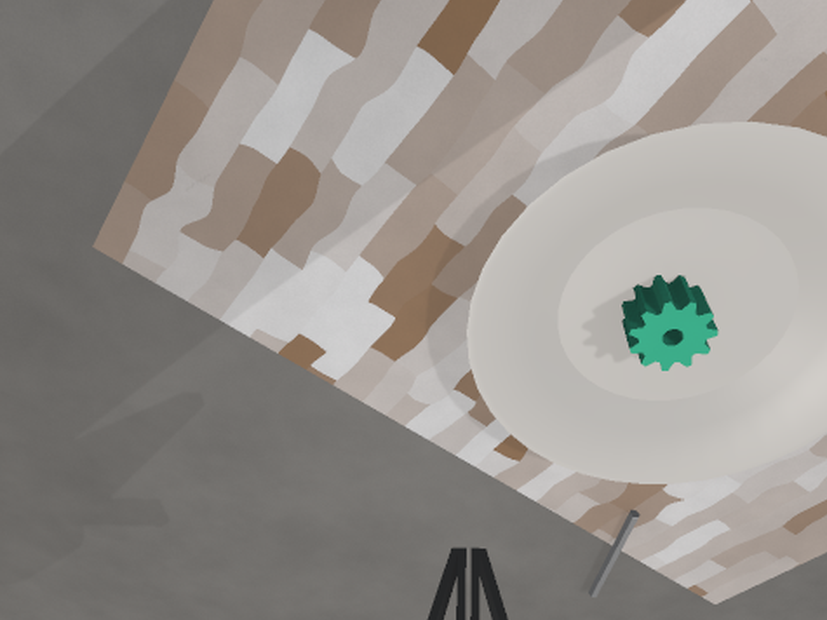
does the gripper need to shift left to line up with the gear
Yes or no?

no

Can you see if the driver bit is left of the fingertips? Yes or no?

no

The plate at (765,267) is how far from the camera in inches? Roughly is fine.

~9 inches

